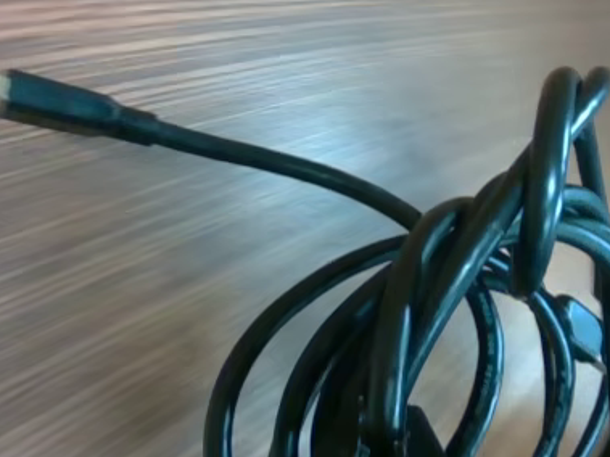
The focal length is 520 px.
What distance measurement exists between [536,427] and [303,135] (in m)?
0.236

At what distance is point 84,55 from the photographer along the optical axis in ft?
0.523

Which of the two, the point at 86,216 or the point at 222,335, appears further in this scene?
the point at 222,335

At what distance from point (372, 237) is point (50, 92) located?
12.8 cm

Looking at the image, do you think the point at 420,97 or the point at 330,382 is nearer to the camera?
the point at 330,382

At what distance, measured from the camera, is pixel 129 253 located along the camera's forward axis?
6.43 inches

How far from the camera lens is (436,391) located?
0.806 ft

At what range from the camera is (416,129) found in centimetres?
24.7

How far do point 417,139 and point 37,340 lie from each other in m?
0.174

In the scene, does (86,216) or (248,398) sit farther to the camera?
(248,398)

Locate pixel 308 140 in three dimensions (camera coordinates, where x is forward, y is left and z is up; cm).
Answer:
(20.7, -0.2, 3.4)

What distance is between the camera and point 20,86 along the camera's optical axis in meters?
0.148

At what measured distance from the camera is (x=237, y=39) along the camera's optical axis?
0.190 m

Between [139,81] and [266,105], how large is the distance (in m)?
0.045

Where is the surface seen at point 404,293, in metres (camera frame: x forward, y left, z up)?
(0.091, -0.018, -0.012)

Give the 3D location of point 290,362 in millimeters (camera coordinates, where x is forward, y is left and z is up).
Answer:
(195, 5, -50)

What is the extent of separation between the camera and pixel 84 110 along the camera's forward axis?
0.512ft

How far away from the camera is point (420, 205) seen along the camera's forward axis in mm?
246

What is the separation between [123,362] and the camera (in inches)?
6.32

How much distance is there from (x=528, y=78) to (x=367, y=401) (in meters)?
0.296

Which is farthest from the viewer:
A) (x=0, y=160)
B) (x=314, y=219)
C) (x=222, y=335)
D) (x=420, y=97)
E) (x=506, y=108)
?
(x=506, y=108)

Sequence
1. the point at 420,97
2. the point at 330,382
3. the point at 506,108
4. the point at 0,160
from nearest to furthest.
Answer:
the point at 330,382 → the point at 0,160 → the point at 420,97 → the point at 506,108
